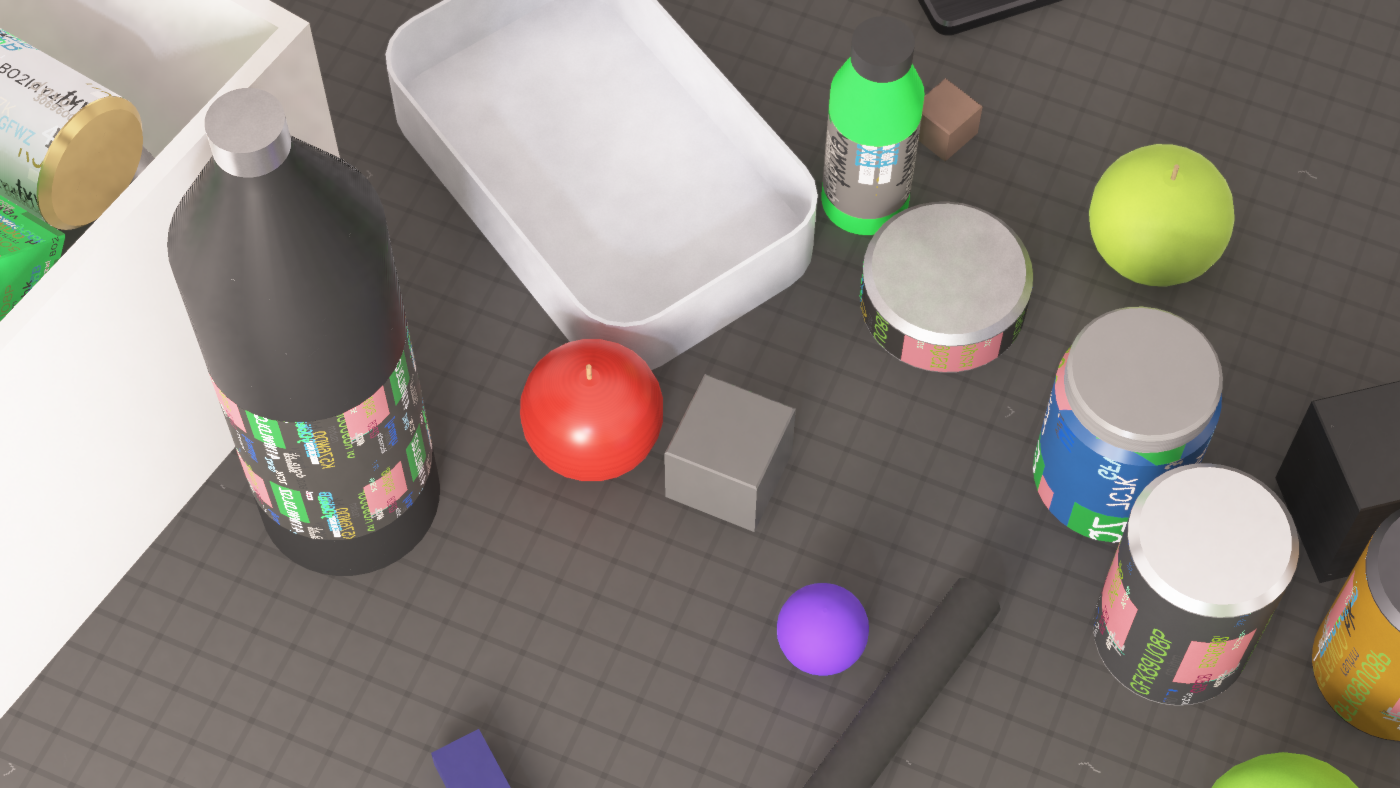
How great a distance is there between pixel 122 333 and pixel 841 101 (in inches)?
14.30

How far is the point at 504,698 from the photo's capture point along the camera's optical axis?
3.609 ft

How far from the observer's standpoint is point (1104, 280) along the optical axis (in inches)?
47.75

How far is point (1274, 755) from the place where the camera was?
1.029 m

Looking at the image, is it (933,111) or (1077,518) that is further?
(933,111)

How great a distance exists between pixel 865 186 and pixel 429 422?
0.816ft

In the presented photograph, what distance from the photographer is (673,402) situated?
1177mm

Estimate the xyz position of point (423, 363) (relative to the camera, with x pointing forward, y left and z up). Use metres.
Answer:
(1.188, 0.139, 0.015)

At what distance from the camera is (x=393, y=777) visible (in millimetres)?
1081

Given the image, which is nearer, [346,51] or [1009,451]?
[1009,451]

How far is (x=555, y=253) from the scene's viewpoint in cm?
121.6

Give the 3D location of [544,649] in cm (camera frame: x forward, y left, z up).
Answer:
(111.2, 7.3, -12.1)

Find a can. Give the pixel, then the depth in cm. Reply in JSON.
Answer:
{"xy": [1194, 583], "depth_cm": 100.9}

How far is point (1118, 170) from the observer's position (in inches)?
46.38

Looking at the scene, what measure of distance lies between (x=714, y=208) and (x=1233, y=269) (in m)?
0.270

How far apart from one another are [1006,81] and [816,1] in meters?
0.115

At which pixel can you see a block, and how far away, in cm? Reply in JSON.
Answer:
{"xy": [948, 119], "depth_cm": 123.0}

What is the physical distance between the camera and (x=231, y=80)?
3.285 feet

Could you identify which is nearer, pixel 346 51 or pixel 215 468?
pixel 215 468
